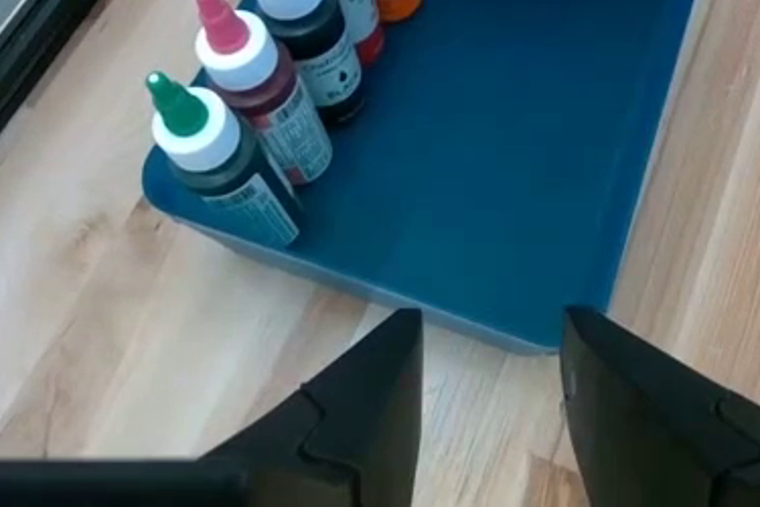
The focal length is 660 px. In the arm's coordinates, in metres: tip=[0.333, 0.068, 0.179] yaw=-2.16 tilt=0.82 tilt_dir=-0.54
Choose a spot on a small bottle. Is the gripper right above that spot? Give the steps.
Small bottle: pixel (221, 165)
Going straight down, the gripper lands at: (488, 468)
Error right in the image ≈ -0.093 m
Error up in the image ≈ 0.094 m
Image right, in the arm's axes = (cos(yaw), sin(yaw)) = (cos(-2.16), sin(-2.16)) = (-0.556, -0.831)
Image up, in the arm's axes = (-sin(yaw), cos(yaw)) = (0.831, -0.556)
Move = error right · image right + error up · image up = -0.093 · (-0.556, -0.831) + 0.094 · (0.831, -0.556) = (0.130, 0.025) m
Target = tip + move = (0.333, 0.068) + (0.130, 0.025) = (0.463, 0.093) m
Length of the move = √(0.130² + 0.025²) = 0.132 m
Lined up (within 0.02 m)? 0.132 ≥ 0.02, so no
